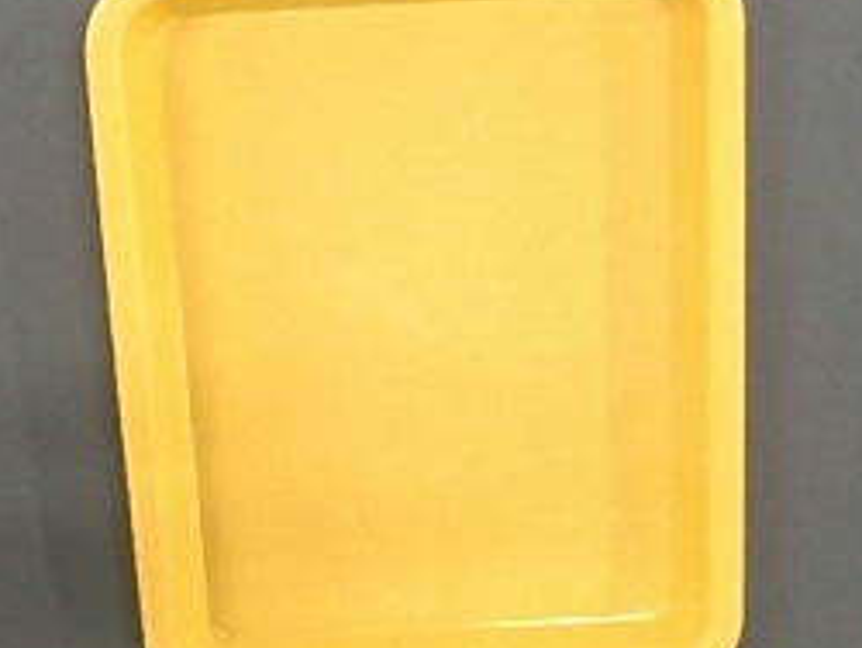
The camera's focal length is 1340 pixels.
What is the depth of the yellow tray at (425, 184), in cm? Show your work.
True span ~ 26.4 cm
Opposite edges: (116, 343), (743, 309)
Span in the image = sqrt((743 - 116)**2 + (343 - 309)**2) = 628 px
Depth = focal length * true span / span in the image = 1340 * 26.4 / 628 = 56.3 cm
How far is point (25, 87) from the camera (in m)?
0.572
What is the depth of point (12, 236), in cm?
58.5
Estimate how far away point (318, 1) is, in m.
0.559
